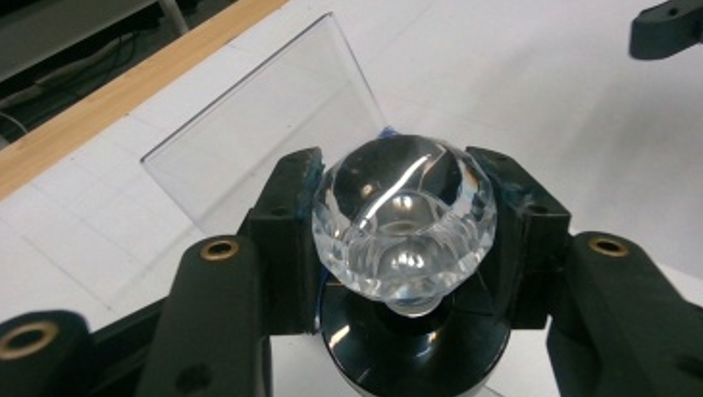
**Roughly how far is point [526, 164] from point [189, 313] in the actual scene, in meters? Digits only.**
0.253

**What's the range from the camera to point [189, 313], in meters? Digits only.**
0.064

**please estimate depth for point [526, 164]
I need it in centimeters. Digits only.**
27.1

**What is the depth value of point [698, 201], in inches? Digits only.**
9.2

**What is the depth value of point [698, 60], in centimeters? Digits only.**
31.5

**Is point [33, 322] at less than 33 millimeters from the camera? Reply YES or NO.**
NO

